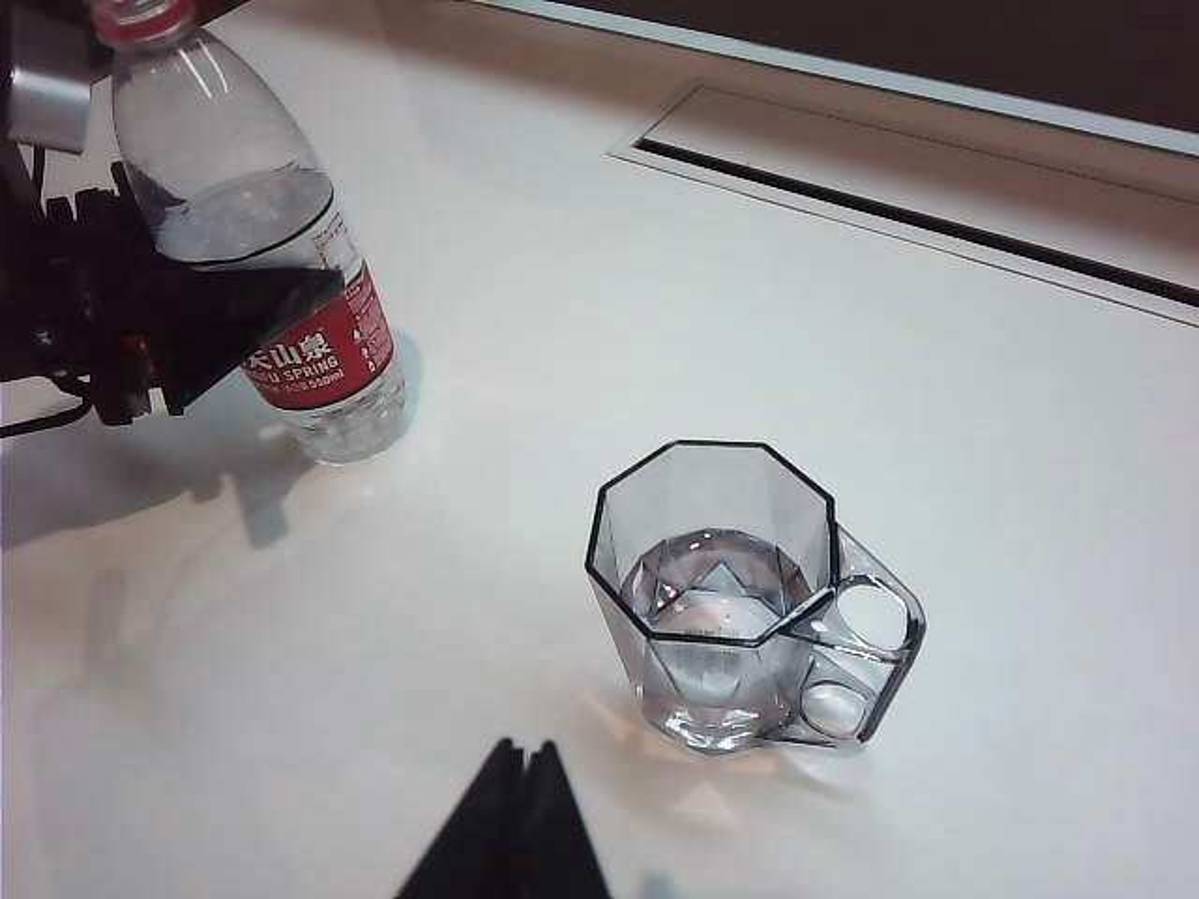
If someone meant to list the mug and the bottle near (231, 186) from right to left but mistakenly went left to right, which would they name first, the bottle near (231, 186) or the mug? The bottle
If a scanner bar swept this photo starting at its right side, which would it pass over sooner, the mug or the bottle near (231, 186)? The mug
